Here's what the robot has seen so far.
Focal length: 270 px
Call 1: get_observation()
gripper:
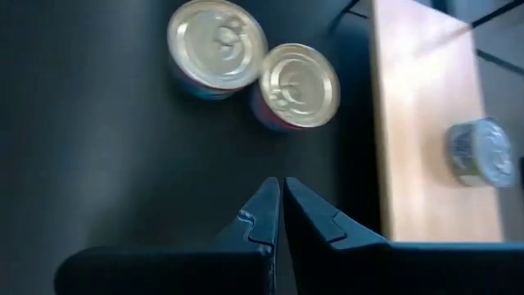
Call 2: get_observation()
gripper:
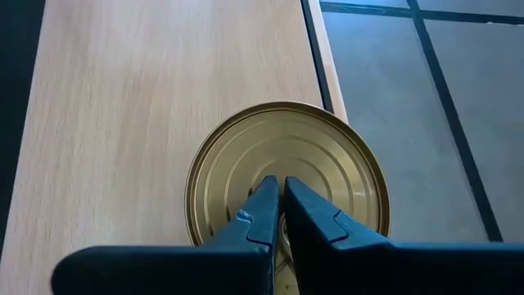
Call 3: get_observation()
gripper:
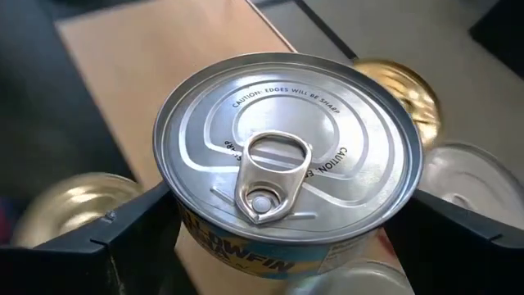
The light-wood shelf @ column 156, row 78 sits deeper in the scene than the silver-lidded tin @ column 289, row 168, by 17.7 cm.
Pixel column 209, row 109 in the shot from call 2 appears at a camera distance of 19.9 cm.
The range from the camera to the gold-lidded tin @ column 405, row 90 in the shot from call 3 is 21.5 cm.
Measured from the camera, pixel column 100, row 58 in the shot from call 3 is 25.9 cm away.
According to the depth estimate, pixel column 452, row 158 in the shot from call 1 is 32.8 cm from the camera.
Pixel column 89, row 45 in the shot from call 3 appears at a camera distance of 26.4 cm.
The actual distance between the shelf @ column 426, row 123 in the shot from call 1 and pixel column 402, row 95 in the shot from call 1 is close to 5.0 cm.
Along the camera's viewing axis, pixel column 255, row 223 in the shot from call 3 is 6.9 cm out.
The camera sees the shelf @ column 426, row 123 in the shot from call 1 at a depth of 33.5 cm.
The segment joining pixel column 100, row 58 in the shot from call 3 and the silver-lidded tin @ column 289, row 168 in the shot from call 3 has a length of 26.2 cm.
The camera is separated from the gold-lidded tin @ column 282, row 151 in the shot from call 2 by 11.7 cm.
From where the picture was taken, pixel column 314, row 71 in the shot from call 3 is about 10.9 cm away.
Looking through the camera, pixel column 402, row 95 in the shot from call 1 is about 32.5 cm away.
